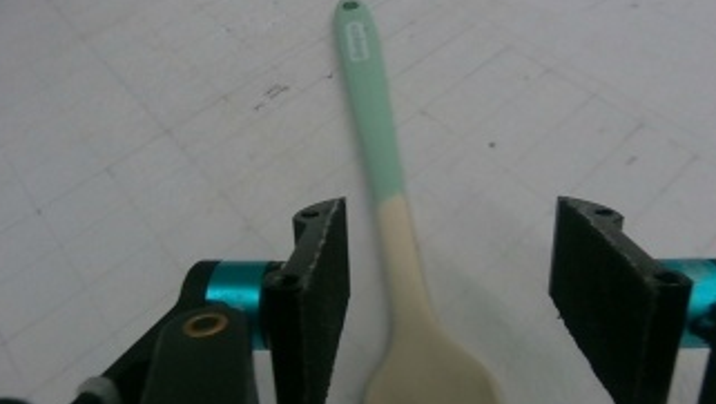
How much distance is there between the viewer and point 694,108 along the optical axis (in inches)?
6.06

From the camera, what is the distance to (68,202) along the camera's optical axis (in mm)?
167

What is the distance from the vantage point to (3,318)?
145 mm

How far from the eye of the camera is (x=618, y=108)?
158 mm

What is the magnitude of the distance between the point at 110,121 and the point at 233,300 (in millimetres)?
140

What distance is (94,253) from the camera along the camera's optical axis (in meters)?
0.153

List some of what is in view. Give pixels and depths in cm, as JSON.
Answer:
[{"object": "spatula", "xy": [402, 275], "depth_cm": 13.3}]

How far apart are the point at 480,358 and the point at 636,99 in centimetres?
10.8

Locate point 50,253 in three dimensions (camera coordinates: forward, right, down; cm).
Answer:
(15.6, -9.4, 1.6)

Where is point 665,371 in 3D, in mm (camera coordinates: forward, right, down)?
(65, 45, 25)

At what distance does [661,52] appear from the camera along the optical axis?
0.561 feet

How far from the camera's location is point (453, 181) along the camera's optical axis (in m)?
0.150

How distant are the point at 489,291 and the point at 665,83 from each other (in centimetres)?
10.4

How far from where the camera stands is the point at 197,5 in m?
0.225

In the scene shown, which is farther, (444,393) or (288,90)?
(288,90)

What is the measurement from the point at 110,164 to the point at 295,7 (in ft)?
0.330

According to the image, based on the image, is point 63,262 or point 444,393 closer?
point 444,393

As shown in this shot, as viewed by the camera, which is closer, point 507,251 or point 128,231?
point 507,251
